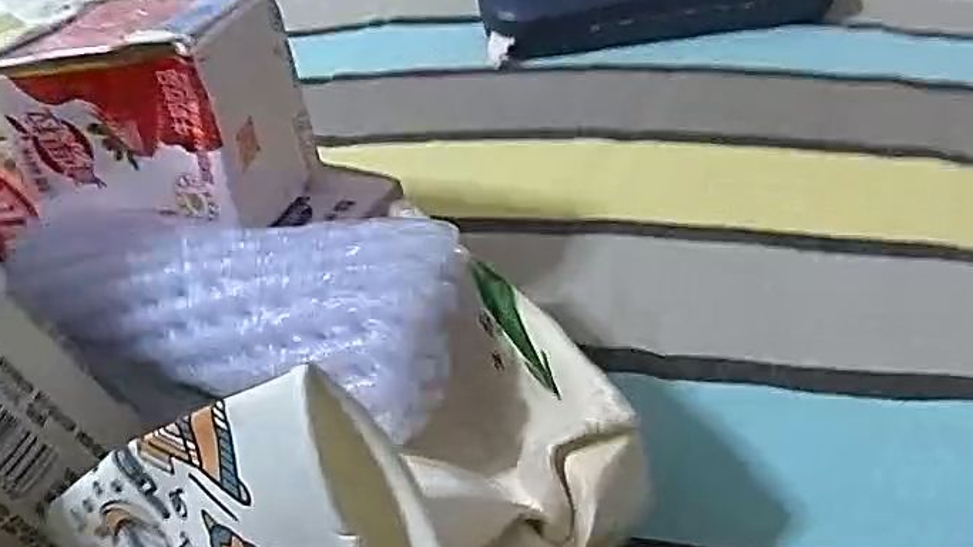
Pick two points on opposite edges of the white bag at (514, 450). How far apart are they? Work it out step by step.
True size ≈ 3.8 cm
Edges: (441, 398), (630, 532)
Size in pixels = √((630 - 441)² + (532 - 398)²) = 232 px
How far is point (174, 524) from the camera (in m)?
0.12
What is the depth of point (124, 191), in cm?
20.0
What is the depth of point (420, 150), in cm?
27.9
